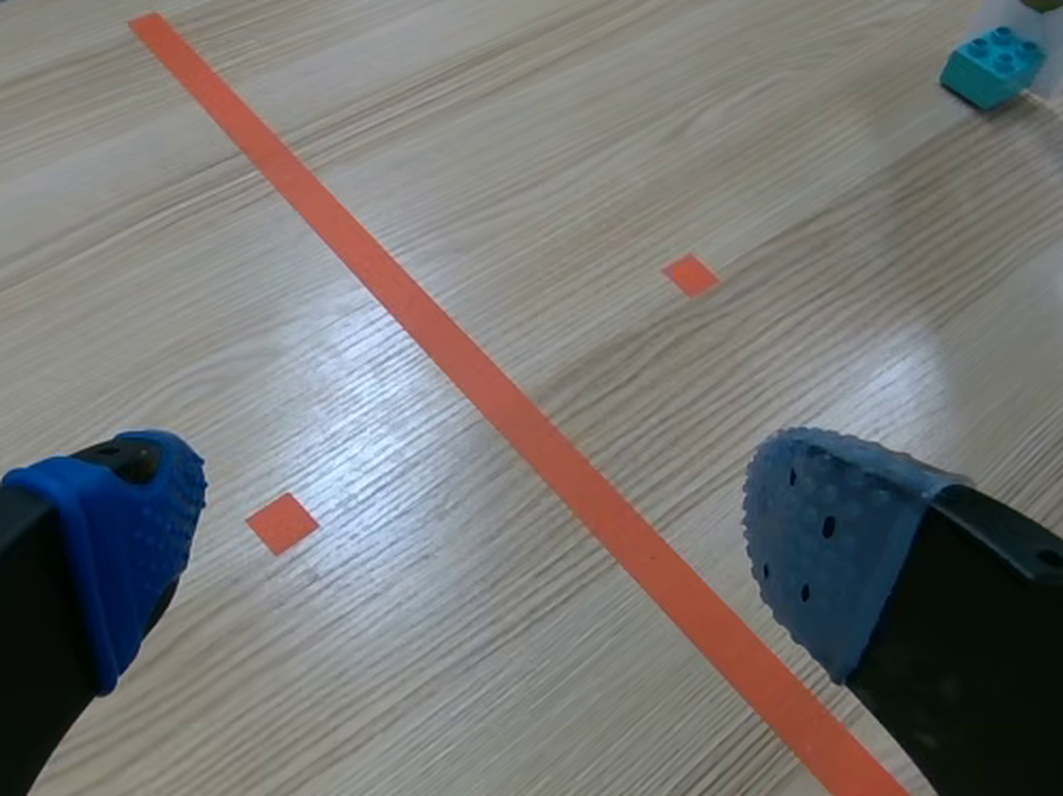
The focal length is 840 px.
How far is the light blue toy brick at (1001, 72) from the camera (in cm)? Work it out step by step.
Physical span ≈ 4.2 cm
Endpoints: (960, 47), (1027, 89)
Span in pixels = √((1027 − 960)² + (89 − 47)²) = 79 px
Distance = focal length × physical span ÷ span in pixels = 840 × 4.2 ÷ 79 = 44.7 cm
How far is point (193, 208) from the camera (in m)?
0.406
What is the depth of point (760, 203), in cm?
41.1
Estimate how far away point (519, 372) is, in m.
0.355
